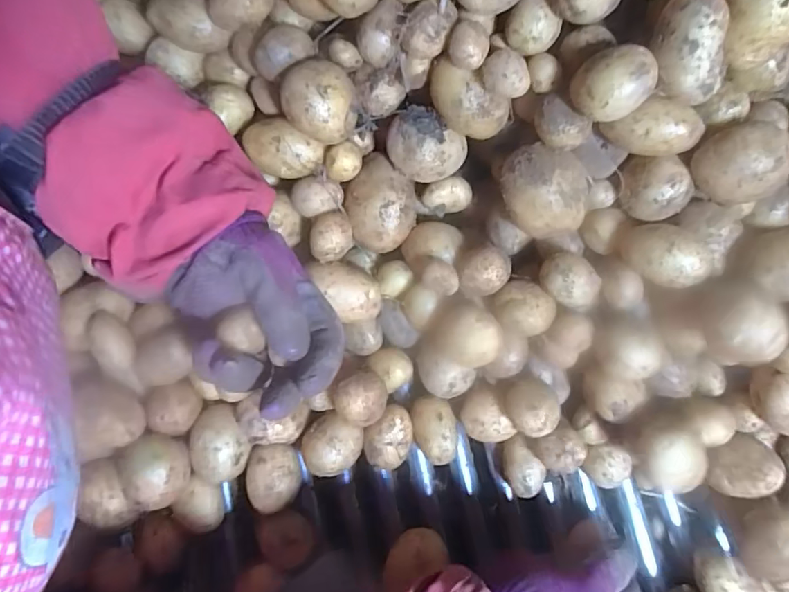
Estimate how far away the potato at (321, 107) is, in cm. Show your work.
Opposite edges: (325, 59), (325, 145)
Real size ≈ 5.9 cm
Size in pixels = 145 - 59 = 86 px
Focal length ≈ 510 px
Distance = focal length · real size / size in pixels = 510 · 5.9 / 86 = 35.0 cm
